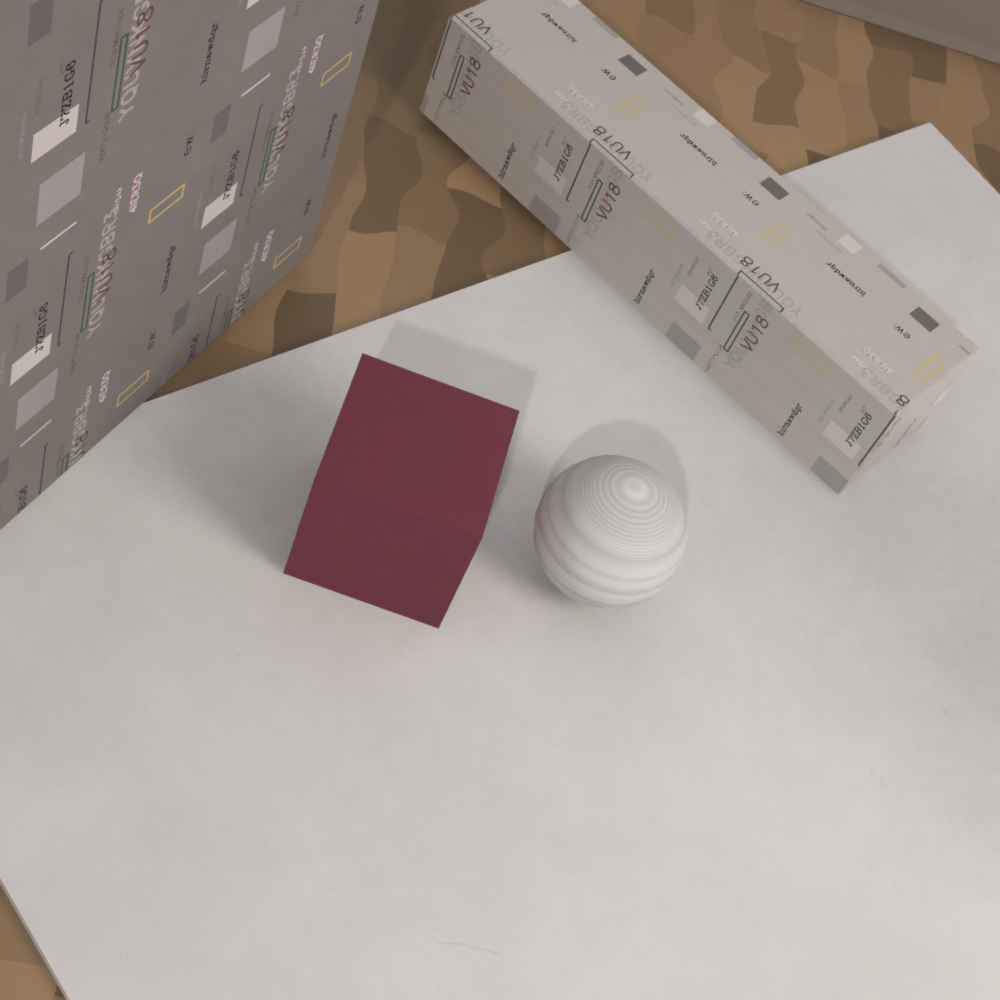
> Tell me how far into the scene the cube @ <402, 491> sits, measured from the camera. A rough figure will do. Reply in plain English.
Looking through the camera, the cube @ <402, 491> is about 448 mm away.
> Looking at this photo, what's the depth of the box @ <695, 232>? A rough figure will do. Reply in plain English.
The range from the camera to the box @ <695, 232> is 540 mm.
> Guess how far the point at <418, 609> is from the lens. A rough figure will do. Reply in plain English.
The estimated depth of the point at <418, 609> from the camera is 477 mm.
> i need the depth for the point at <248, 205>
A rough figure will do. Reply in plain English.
The camera's distance to the point at <248, 205> comes out to 476 mm.
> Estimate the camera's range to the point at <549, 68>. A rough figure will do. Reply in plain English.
The camera is separated from the point at <549, 68> by 566 mm.
